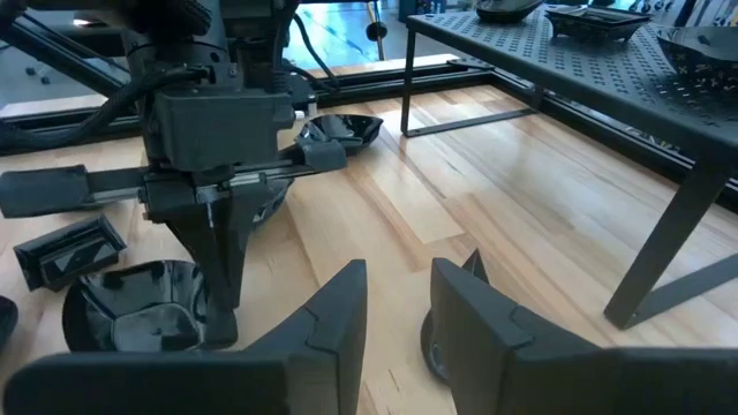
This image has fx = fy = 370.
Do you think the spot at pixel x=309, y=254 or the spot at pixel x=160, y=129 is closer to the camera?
The spot at pixel x=160, y=129
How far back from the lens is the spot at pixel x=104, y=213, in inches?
13.5 inches
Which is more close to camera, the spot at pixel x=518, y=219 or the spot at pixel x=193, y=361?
The spot at pixel x=193, y=361
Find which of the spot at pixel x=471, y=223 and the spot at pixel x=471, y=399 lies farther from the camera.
The spot at pixel x=471, y=223
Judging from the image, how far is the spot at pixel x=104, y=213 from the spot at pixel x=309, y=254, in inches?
8.0 inches
